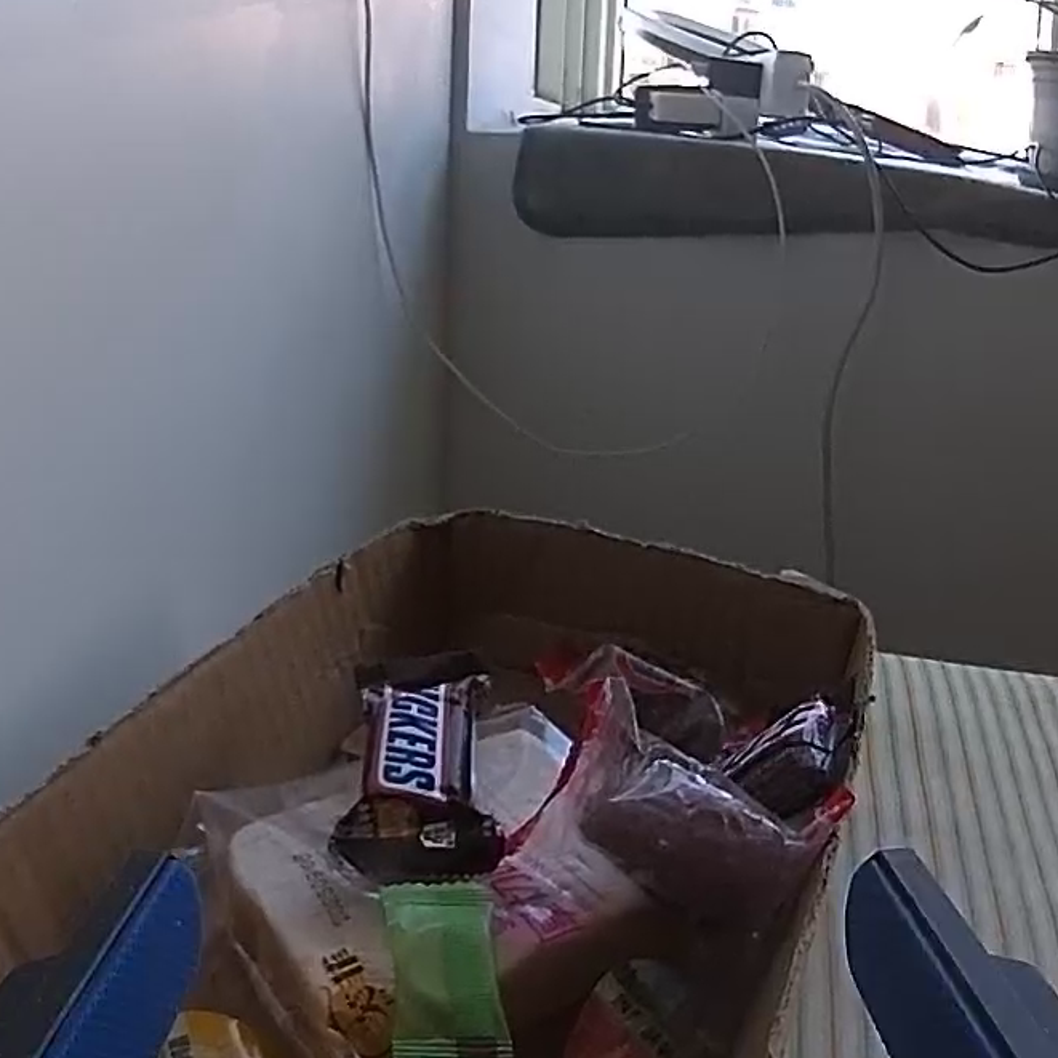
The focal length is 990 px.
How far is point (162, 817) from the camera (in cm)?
25.0
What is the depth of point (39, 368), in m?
0.256
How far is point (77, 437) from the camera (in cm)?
28.2
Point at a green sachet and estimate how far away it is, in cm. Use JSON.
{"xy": [448, 1018], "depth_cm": 18.7}
